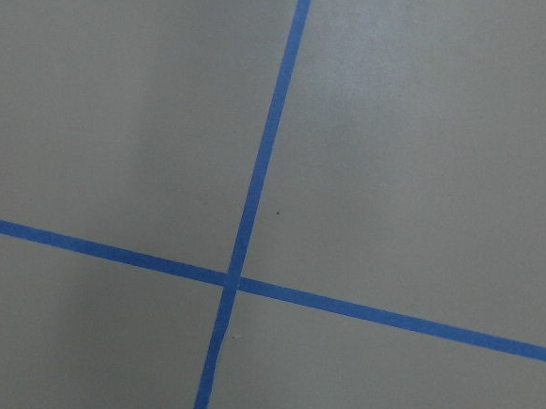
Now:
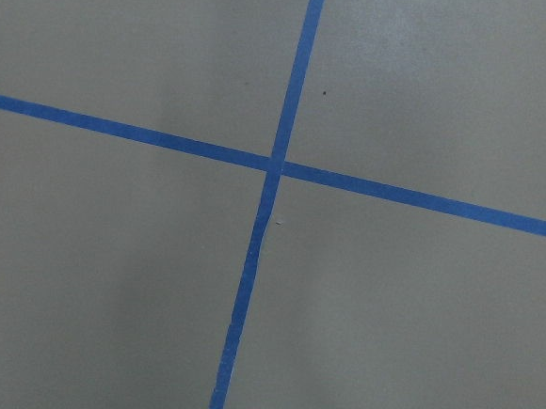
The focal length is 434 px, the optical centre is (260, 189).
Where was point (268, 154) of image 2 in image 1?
[225, 270]
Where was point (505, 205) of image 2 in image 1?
[441, 317]
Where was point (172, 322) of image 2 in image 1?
out of view
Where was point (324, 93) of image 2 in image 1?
[277, 213]
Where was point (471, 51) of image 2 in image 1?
[408, 177]
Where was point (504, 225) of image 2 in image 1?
[440, 336]
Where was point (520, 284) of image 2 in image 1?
[455, 391]
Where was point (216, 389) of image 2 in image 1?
out of view
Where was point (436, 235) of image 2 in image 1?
[380, 346]
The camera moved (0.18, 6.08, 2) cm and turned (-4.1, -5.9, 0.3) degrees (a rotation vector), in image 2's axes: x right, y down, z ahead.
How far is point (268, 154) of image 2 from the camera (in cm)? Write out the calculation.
In image 1: (225, 270)
Lens distortion: small
Corrected for the turn = (225, 270) rotated by (4.1, 5.9, -0.3) degrees = (270, 238)
Shift in y = 238 - 154 = 84 px
Pixels from centre = 238 - 189 = 49 px
Depth = (focal length * move down - pixels from centre * move ahead) / shift = (434 * 6.08 - 49 * 2) / 84 = (2638.72 - 98) / 84 = 2540.72 / 84 = 30.2 cm
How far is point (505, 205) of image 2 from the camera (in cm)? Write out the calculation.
In image 1: (441, 317)
Lens distortion: small
Corrected for the turn = (441, 317) rotated by (4.1, 5.9, -0.3) degrees = (493, 288)
Shift in y = 288 - 205 = 83 px
Pixels from centre = 288 - 189 = 99 px
Depth = (focal length * move down - pixels from centre * move ahead) / shift = (434 * 6.08 - 99 * 2) / 83 = (2638.72 - 198) / 83 = 2440.72 / 83 = 29.4 cm
